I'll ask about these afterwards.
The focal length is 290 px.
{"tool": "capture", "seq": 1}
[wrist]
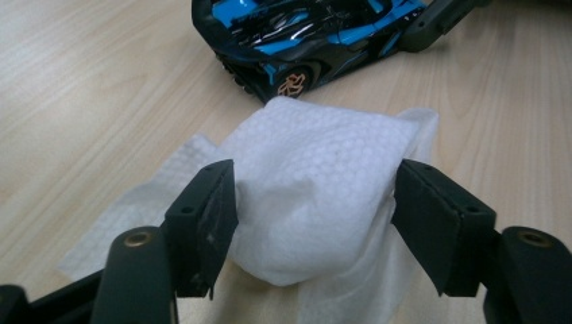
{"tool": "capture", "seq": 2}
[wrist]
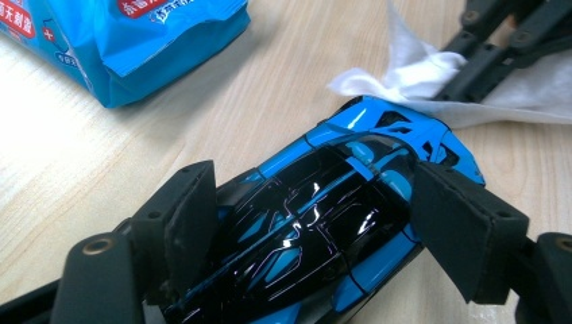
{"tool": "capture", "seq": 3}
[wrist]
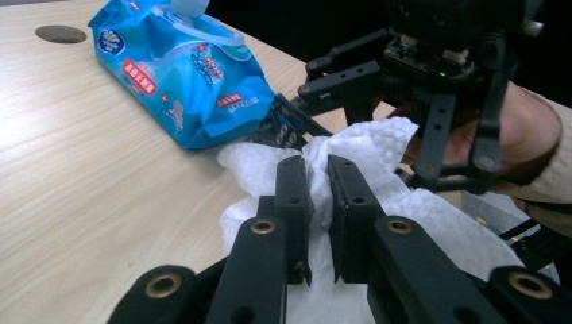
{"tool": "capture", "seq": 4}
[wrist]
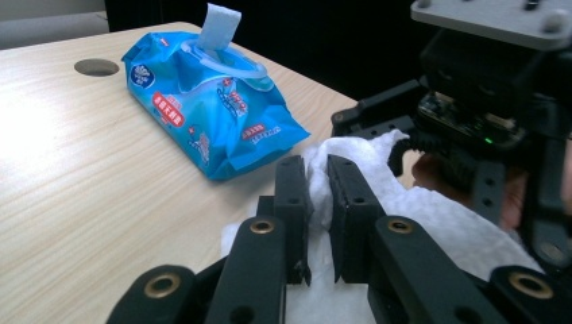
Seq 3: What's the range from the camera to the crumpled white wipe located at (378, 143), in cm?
12.3 cm
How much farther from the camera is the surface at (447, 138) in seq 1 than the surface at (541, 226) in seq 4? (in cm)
4.0 cm
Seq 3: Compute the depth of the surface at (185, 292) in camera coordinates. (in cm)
5.5 cm
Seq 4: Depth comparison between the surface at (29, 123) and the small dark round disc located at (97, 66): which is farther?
the small dark round disc located at (97, 66)
